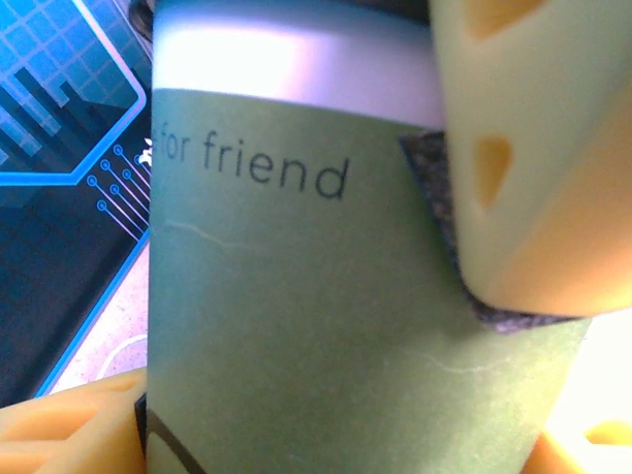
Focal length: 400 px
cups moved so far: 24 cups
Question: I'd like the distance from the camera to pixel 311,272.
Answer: That's 4.5 centimeters.

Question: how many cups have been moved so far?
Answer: 24 cups

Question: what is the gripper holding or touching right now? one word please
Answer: cup

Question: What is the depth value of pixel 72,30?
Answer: Estimated at 59.9 centimeters.

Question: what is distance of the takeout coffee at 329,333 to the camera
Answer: Somewhere near 4.6 centimeters.

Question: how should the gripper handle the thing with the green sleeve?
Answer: grip it gently around the sleeve and keep it upright, so it doesn't get crushed or spill if there's something inside.

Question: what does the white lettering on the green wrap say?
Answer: the lettering is actually dark, not white, and the part in view reads "for friend".

